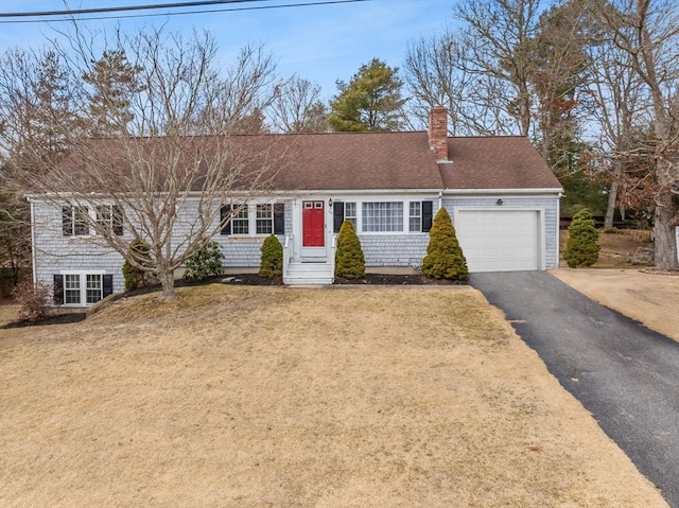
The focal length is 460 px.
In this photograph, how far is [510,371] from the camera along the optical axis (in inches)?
269

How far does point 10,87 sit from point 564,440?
13.6 metres

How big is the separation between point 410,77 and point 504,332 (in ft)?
87.5

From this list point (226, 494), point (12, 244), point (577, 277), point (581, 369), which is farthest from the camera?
point (12, 244)

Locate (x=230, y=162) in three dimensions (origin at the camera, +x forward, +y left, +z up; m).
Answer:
(13.11, 3.13, 2.63)

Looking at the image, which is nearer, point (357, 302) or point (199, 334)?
point (199, 334)

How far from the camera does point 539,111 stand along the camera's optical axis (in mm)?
26969

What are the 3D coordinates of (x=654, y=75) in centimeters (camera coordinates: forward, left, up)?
(1714, -1184, 671)

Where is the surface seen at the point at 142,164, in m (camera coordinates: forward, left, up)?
(10.96, 4.74, 2.14)

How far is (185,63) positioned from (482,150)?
1117 centimetres

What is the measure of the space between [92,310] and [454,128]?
23979mm

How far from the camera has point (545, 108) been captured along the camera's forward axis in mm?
26094

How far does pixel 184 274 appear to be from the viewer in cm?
1491

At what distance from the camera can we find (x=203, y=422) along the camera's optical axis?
18.0 feet

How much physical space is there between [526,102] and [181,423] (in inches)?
1060

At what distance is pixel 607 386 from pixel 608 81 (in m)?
24.3

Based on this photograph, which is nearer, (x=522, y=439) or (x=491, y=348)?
(x=522, y=439)

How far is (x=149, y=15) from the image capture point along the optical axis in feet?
35.8

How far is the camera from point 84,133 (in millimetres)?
11164

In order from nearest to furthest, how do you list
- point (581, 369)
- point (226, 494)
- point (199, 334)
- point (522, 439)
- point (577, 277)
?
point (226, 494), point (522, 439), point (581, 369), point (199, 334), point (577, 277)

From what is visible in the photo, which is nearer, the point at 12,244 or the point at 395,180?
the point at 395,180

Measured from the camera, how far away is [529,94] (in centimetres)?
2655

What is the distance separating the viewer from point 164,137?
11.5 metres
